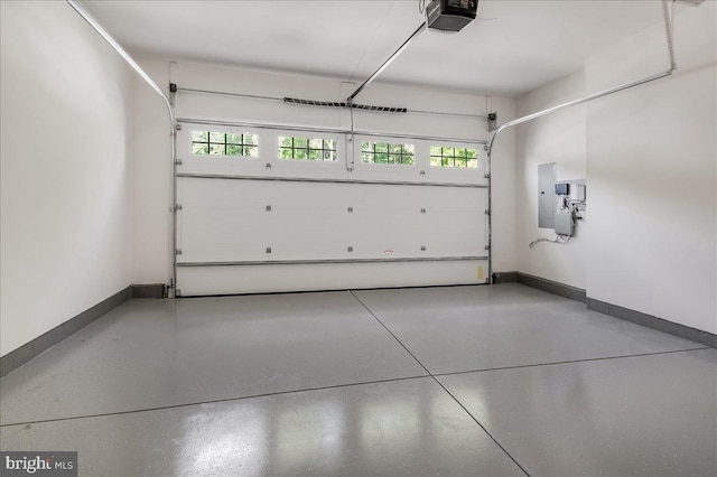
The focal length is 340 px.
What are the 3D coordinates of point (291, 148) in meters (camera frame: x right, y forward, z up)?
(-0.96, 4.95, 1.30)

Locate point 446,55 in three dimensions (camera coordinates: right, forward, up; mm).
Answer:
(1077, 4195, 2243)

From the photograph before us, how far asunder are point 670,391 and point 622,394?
1.12ft

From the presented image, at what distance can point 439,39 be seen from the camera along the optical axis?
3830 mm

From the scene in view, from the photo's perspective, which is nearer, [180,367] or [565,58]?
[180,367]

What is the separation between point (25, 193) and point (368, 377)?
2760 millimetres

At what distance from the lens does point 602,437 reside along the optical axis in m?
1.67

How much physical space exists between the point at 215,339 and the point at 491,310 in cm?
300

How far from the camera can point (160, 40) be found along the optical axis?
12.8 feet

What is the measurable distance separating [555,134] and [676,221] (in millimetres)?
2161

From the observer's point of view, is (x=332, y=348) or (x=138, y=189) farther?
(x=138, y=189)

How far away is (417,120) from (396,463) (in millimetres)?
4850

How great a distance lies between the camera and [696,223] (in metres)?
3.05

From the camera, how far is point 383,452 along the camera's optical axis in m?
1.56

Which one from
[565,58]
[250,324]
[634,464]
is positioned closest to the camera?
[634,464]

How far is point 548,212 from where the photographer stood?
500 centimetres

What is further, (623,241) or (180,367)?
(623,241)

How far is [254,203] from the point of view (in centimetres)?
481

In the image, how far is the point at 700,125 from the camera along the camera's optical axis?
3002 millimetres

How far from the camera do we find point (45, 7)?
8.75 feet

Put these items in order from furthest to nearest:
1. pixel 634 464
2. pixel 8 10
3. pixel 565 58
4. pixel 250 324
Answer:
pixel 565 58, pixel 250 324, pixel 8 10, pixel 634 464

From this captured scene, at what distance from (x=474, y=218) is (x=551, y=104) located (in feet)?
6.48

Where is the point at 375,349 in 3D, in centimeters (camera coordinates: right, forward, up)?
(14, 280, -91)
